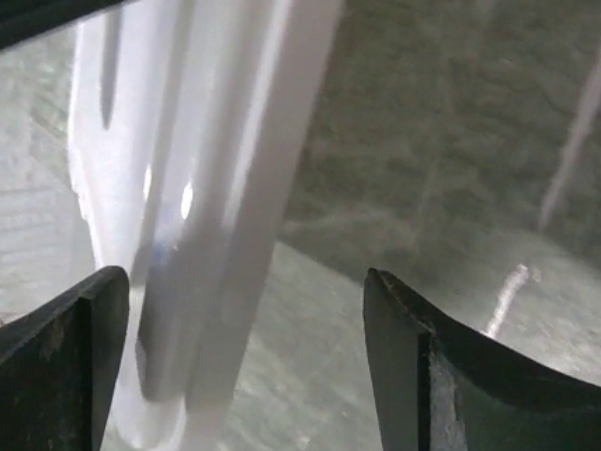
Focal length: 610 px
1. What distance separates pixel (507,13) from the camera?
166 mm.
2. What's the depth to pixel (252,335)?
260 mm.
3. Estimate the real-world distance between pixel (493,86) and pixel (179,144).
96 mm.
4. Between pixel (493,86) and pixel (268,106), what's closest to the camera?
Pixel (268,106).
